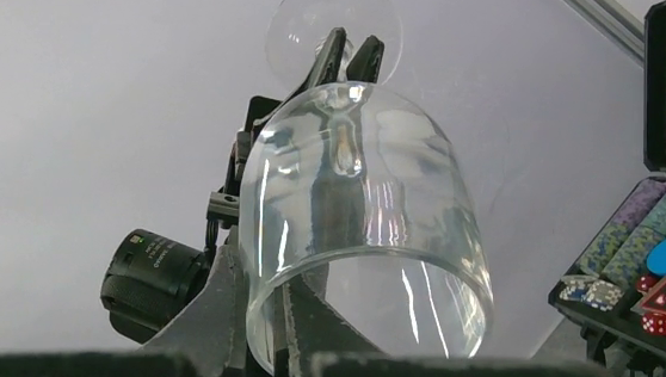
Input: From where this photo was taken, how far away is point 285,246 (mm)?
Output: Looks like 113 millimeters.
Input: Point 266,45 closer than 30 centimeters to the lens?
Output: nope
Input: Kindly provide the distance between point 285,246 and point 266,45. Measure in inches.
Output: Estimated: 25.9 inches.
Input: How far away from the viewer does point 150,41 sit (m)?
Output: 0.707 meters from the camera.
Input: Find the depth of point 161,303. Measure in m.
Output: Roughly 0.294 meters from the viewpoint.
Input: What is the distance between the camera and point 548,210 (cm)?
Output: It's 81.5 centimeters away.
